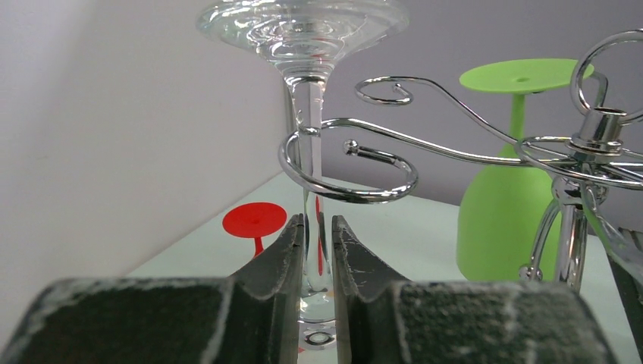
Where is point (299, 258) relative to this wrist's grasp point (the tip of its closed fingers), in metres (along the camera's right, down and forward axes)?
(-0.005, 0.003, -0.053)

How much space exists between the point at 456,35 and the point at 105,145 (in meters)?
0.64

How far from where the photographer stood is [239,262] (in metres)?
0.56

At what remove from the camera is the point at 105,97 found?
462 mm

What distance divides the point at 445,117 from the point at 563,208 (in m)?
0.59

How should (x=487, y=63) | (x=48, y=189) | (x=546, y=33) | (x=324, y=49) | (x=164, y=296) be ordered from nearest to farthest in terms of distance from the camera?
1. (x=164, y=296)
2. (x=324, y=49)
3. (x=48, y=189)
4. (x=546, y=33)
5. (x=487, y=63)

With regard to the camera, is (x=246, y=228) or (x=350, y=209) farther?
(x=350, y=209)

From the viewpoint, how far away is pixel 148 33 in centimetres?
50.0

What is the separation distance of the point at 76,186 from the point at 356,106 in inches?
22.36

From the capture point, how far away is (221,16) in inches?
3.67

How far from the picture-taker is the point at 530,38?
0.57 metres

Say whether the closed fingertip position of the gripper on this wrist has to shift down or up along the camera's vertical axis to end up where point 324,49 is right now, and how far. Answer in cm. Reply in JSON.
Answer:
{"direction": "up", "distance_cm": 6.1}

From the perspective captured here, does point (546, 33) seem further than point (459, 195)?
No

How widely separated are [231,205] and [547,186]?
2.071 feet

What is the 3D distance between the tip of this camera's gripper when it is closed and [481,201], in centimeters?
16.2

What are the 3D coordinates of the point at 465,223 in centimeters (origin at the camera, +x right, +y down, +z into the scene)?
(11.8, 3.4, 27.1)

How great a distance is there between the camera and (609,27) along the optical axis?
20.17 inches

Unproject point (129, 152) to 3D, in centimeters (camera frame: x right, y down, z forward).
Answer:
(-30.6, -4.8, 50.9)

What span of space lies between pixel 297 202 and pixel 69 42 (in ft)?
1.57

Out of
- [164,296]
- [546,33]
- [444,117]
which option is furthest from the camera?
[444,117]

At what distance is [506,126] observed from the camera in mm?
640

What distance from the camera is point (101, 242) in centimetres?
49.6

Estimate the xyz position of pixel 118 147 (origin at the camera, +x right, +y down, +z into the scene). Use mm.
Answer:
(-313, -53, 493)

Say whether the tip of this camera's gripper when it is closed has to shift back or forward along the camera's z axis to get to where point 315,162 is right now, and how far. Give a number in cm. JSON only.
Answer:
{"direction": "back", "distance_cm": 3.5}

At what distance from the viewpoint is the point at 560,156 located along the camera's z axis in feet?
0.45

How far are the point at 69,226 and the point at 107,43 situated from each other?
0.26 metres

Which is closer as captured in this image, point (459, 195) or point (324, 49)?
point (324, 49)
